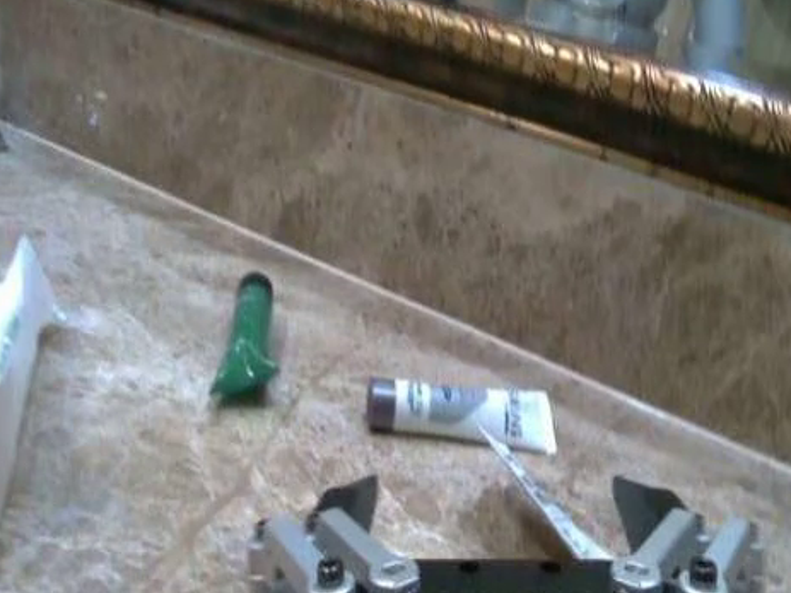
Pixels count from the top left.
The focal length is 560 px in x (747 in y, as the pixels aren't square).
i need the depth for the thin pale strip seen at column 547, row 508
(in centimeters)

Roughly 28.1 cm from the viewpoint.

how long is the white mini tube seen at column 460, row 410
(in centimeters)

It measures roughly 11.6 cm.

how far is the green tube seen at column 245, row 339 from the thin pale strip seen at column 547, row 508 in real life
(in centimeters)

About 18.3 cm, straight-line.

Camera-to-green tube seen at column 245, row 339 range? (in centimeters)

Its depth is about 31.8 cm.

